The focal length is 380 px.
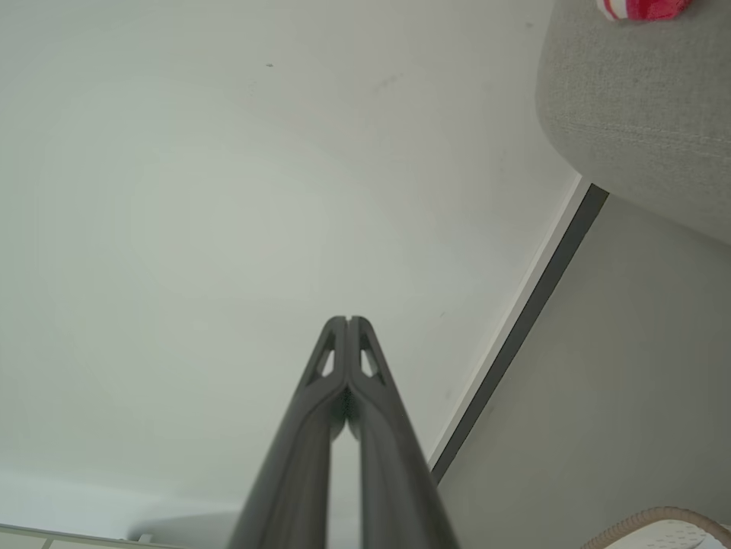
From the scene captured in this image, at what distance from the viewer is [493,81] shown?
574 millimetres

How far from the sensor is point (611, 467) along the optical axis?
1.746ft

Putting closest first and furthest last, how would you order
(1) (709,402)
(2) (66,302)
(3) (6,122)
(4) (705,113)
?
(4) (705,113) → (1) (709,402) → (3) (6,122) → (2) (66,302)

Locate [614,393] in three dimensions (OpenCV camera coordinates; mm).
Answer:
(383, 184, 562)

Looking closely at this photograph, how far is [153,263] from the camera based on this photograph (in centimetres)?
64.0

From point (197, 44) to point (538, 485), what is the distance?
90.4 centimetres

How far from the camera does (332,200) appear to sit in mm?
625

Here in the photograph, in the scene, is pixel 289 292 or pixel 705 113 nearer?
pixel 705 113

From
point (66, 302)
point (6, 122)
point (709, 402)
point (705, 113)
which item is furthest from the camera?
point (66, 302)

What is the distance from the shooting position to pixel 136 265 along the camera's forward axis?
638 mm

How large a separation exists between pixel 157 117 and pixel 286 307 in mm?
367

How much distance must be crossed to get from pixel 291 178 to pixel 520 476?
70.6 centimetres

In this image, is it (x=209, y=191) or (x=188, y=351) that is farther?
(x=188, y=351)

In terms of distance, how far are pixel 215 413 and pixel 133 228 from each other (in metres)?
0.440

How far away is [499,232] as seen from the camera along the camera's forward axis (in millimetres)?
681

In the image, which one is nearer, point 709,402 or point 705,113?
point 705,113

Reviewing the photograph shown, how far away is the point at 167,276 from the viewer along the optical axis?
0.653 metres

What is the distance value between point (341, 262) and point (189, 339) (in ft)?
1.121

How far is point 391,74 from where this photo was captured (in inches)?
21.85

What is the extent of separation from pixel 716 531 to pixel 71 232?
34.98 inches

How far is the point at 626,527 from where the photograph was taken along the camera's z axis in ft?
1.143

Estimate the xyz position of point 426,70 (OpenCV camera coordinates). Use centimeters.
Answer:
(8.6, -29.4, 55.8)

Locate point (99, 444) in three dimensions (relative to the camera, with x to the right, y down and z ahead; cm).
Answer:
(-63.3, 40.0, 81.3)
